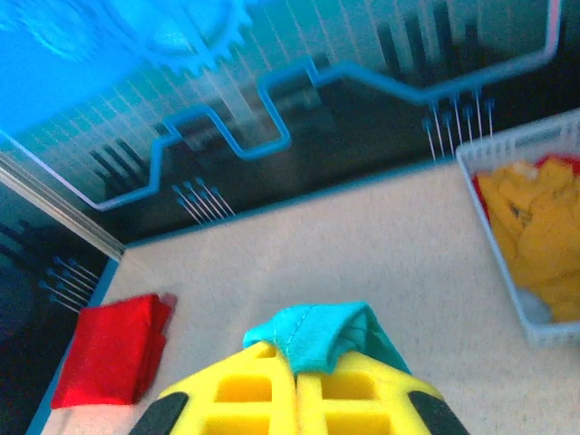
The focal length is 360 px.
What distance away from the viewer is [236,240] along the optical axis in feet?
2.803

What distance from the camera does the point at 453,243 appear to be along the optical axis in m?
0.599

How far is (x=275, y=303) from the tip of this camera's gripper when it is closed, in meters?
0.608

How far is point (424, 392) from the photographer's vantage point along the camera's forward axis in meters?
0.063

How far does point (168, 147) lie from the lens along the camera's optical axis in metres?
0.785

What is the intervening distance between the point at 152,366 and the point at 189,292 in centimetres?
17.3

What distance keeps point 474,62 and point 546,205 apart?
26.4 cm

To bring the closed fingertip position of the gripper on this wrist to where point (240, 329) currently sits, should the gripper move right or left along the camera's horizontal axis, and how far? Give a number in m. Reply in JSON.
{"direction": "left", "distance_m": 0.099}

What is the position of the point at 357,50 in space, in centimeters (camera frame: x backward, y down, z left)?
(-59.2, -28.7, -11.1)

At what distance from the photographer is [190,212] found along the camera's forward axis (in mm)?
941

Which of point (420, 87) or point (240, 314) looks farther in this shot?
point (240, 314)

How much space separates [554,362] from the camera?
439mm

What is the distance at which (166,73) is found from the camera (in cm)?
65.6

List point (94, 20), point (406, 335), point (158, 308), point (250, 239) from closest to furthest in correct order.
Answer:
point (406, 335) < point (94, 20) < point (158, 308) < point (250, 239)

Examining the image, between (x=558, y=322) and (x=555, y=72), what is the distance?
416 mm

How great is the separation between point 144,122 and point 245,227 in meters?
0.323

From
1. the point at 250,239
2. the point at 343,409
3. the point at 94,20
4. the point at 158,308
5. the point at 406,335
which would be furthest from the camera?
the point at 250,239

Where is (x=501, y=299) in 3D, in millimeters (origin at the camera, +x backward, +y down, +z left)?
(-511, 114, -305)

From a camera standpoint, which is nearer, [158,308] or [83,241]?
[158,308]

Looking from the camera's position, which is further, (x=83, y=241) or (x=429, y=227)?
(x=83, y=241)

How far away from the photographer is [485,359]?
18.66 inches

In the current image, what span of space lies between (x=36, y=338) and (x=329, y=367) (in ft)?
3.330

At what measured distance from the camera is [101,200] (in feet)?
3.083

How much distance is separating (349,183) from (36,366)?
844 mm

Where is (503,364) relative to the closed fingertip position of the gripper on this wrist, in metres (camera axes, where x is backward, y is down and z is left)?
(-0.368, 0.154, -0.277)

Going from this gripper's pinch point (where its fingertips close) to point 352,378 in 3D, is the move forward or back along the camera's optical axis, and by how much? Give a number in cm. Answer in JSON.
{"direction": "back", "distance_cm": 2.2}

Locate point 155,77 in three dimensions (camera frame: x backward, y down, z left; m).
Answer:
(-0.664, -0.271, 0.256)
